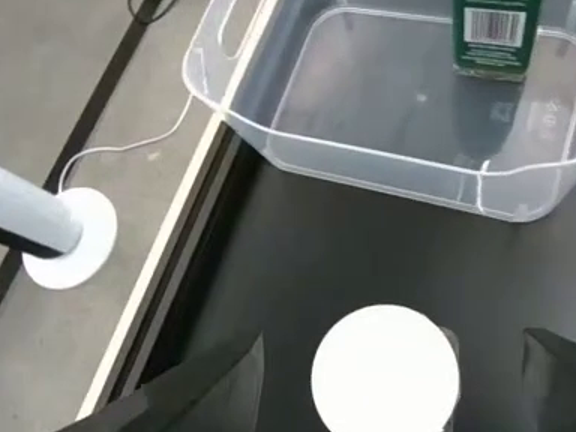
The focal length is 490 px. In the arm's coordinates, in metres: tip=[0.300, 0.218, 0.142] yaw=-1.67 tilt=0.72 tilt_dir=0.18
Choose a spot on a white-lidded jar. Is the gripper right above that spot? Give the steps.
White-lidded jar: pixel (387, 381)
Going straight down, the gripper lands at: (414, 368)
Error right in the picture: about -0.008 m
Error up in the picture: about -0.004 m
Picture right, in the arm's axes = (cos(yaw), sin(yaw)) = (cos(-1.67), sin(-1.67)) = (-0.099, -0.995)
Picture up, in the arm's axes = (-sin(yaw), cos(yaw)) = (0.995, -0.099)
Move = error right * picture right + error up * picture up = -0.008 * (-0.099, -0.995) + (-0.004) * (0.995, -0.099) = (-0.003, 0.008) m
Goal = tip + move = (0.300, 0.218) + (-0.003, 0.008) = (0.297, 0.226) m
Length of the move = sqrt((-0.003)^2 + 0.008^2) = 0.009 m
Lined up (within 0.02 m)? 0.009 < 0.02, so yes
